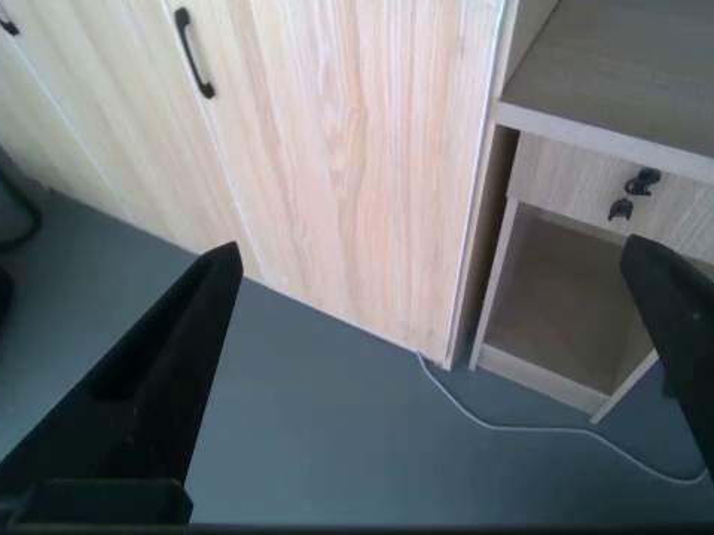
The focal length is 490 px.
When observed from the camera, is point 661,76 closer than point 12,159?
Yes

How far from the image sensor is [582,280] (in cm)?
109.6

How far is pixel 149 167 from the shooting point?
3.624 ft

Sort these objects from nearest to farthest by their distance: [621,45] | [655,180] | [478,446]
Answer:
[655,180]
[621,45]
[478,446]

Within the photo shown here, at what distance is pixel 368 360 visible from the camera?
1.177 metres

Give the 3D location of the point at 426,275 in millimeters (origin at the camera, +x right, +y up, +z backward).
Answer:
(121, -15, -846)

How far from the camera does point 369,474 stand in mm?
1017

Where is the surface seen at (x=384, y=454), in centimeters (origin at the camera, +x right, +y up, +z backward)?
(6.1, -40.0, -104.1)

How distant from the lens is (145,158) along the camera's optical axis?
108.0 centimetres

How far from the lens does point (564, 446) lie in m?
1.011

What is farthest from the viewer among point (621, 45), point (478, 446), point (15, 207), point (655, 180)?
point (15, 207)

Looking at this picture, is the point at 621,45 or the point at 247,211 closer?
the point at 621,45

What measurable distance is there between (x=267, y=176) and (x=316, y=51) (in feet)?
0.984

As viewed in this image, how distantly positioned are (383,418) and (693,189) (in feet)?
2.553

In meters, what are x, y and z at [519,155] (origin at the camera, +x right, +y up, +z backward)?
(0.199, 0.136, -0.590)

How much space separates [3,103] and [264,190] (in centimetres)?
83.1

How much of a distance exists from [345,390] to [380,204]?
0.535m

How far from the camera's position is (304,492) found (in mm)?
1010

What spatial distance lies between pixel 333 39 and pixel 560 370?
2.488 feet

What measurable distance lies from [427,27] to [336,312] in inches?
28.91

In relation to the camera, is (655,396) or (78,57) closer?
(78,57)

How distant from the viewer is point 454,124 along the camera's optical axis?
0.580 meters

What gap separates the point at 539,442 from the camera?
1.021 metres
